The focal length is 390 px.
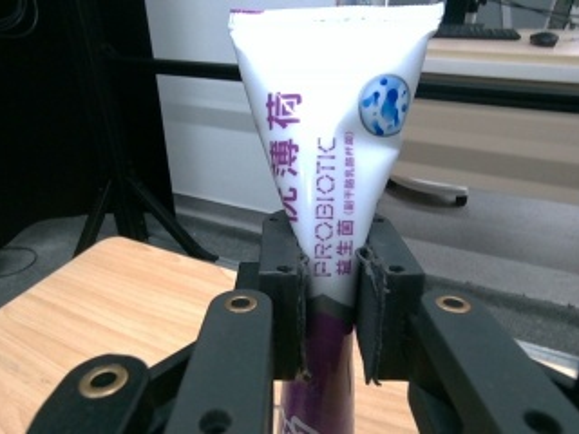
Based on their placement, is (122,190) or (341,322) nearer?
(341,322)

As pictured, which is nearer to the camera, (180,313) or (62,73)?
(180,313)

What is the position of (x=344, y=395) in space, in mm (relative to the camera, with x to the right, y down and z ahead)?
(13, 43, 94)

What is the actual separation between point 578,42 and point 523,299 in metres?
0.78

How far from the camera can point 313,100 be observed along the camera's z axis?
76 mm

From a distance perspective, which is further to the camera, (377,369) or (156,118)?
(156,118)

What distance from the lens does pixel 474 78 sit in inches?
41.28

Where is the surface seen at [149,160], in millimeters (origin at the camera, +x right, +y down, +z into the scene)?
(-500, -203, 1400)

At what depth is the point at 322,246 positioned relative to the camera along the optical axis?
3.34 inches

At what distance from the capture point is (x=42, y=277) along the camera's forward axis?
4.468 ft

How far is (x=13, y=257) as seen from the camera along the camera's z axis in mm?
1447

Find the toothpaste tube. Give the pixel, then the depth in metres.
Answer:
[332, 163], 0.080 metres

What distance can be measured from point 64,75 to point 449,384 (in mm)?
1525

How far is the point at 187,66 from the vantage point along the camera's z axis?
107.8 centimetres

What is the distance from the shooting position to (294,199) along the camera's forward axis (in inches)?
3.26

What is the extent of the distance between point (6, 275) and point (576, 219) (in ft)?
7.31

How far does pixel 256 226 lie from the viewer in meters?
1.58

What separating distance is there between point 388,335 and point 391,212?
1.69m
